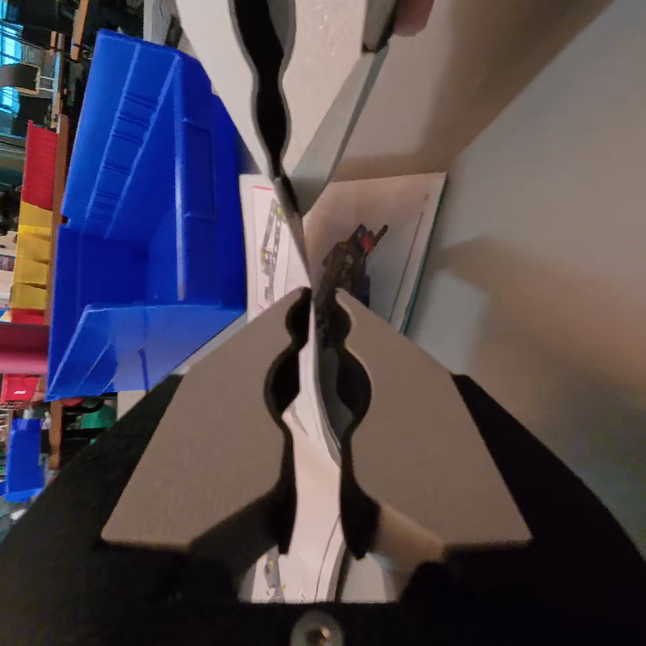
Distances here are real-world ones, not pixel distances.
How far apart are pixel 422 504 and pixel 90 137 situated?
1.462 ft

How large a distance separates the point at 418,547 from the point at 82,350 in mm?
314

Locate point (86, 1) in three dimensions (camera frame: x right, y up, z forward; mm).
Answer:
(-1303, 1762, 2487)

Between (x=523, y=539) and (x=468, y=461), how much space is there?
0.050ft

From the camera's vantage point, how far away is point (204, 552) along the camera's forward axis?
0.204 ft

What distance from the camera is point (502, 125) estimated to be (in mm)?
158

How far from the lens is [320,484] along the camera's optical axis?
8.73 inches

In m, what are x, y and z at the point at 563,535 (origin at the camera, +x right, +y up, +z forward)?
(0.036, -0.032, 0.064)

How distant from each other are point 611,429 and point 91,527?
0.413 ft

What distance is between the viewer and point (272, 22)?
129 mm

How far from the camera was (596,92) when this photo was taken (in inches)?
5.23

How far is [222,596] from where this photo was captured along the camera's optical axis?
0.182 feet

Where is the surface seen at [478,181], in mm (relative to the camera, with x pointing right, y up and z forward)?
(57, 51, 164)

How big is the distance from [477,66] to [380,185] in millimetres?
59

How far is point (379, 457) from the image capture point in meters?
0.08

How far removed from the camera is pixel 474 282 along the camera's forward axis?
160 mm

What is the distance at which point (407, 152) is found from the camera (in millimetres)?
196

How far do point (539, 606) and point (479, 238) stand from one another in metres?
0.13
